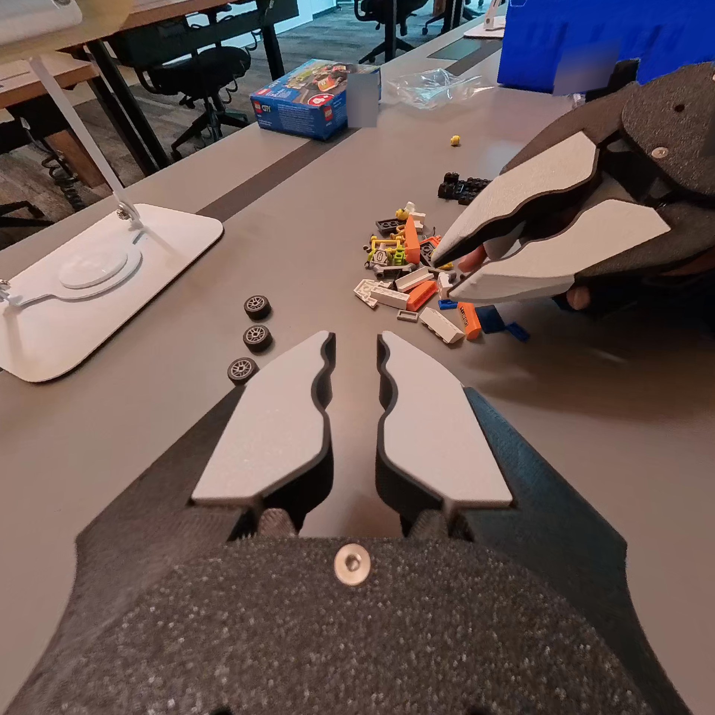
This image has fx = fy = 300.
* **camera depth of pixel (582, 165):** 5.8 inches
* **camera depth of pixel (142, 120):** 43.6 inches
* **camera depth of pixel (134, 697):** 1.4 inches
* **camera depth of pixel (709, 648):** 4.9 inches
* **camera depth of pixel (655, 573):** 5.5 inches
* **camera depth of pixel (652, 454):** 6.7 inches
